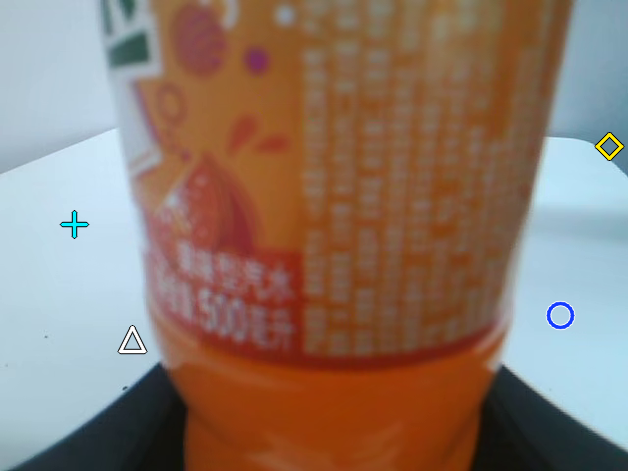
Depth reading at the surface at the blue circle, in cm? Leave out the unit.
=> 18.7
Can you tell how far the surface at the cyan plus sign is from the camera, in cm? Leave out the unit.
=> 26.2
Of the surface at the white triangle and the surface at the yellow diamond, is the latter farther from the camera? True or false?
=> true
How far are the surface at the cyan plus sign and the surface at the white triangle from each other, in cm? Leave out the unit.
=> 11.4
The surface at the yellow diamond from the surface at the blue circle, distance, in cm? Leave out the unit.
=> 28.5
